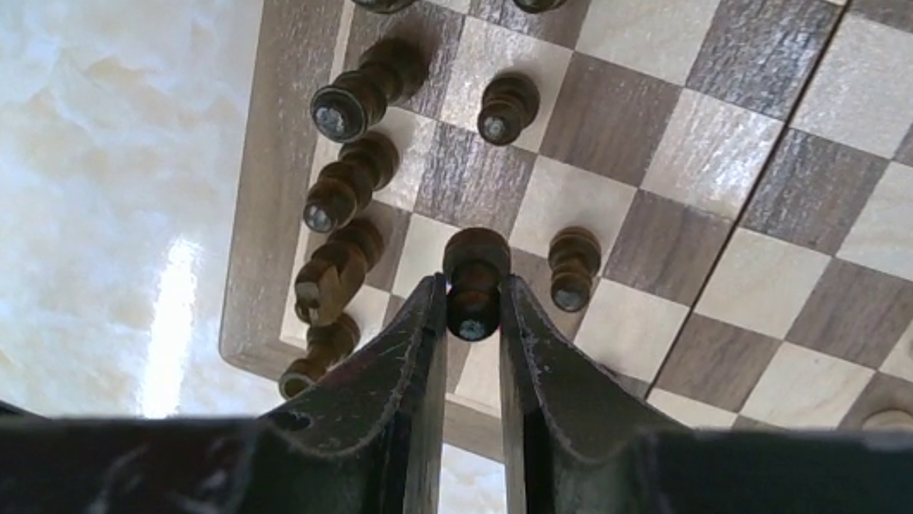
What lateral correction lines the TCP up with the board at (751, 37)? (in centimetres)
right: 6.9

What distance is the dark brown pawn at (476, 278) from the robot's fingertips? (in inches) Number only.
0.2

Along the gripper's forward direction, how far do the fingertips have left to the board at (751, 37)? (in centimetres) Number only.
5.8

